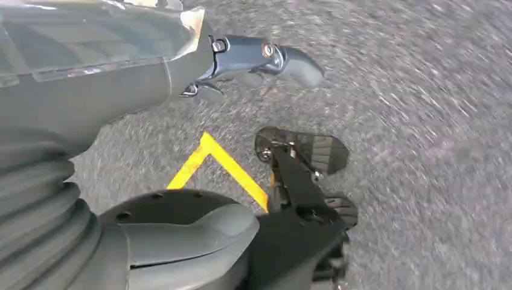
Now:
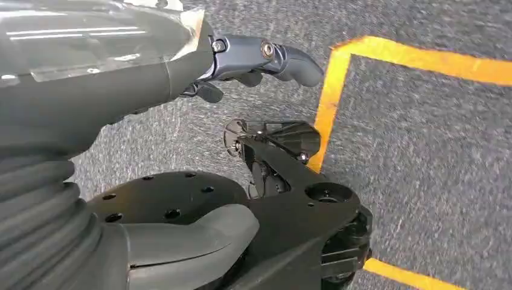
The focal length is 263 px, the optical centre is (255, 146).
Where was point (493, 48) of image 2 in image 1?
out of view
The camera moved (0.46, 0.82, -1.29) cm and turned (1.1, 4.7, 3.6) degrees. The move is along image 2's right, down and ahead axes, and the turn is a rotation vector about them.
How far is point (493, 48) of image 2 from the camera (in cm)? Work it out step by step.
Match in image 1: out of view, so can't triangulate
Estimated depth ≈ 31.5 cm
